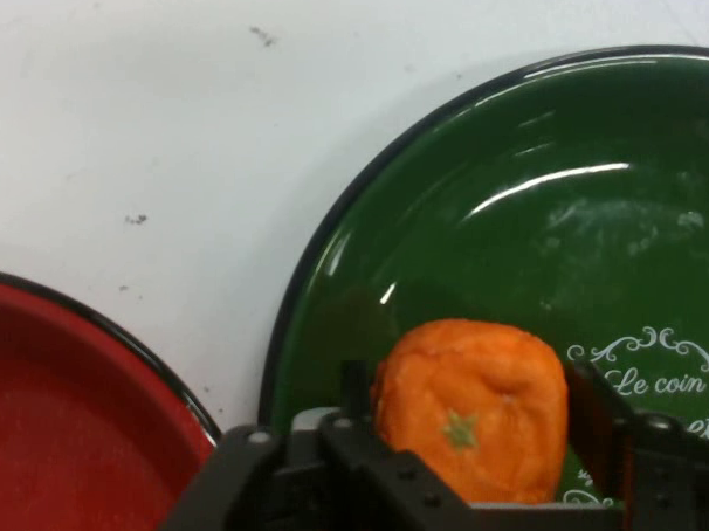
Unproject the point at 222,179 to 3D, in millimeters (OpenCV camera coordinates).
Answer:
(-47, -31, 250)

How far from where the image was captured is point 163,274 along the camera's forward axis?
0.245 meters

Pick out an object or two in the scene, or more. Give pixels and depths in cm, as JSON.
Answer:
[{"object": "orange fruit", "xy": [472, 409], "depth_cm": 16.3}]

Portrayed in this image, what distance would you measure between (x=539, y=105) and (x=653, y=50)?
0.116ft

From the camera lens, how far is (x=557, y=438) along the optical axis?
0.163 meters

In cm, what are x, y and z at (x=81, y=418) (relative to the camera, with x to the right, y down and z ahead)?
(-8.9, 5.0, 23.1)

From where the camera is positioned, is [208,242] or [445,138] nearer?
[445,138]

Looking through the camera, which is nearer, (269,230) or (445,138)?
(445,138)

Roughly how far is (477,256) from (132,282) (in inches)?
4.66

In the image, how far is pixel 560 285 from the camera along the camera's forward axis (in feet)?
0.753

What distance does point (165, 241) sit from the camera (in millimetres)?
248

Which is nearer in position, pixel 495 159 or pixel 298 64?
pixel 495 159

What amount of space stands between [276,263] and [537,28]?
123 mm

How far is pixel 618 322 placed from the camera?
22.6cm

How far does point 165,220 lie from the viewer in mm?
249

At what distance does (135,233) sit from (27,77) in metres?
0.076

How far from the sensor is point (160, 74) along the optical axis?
0.856 ft

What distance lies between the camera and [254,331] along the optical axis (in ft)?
0.782
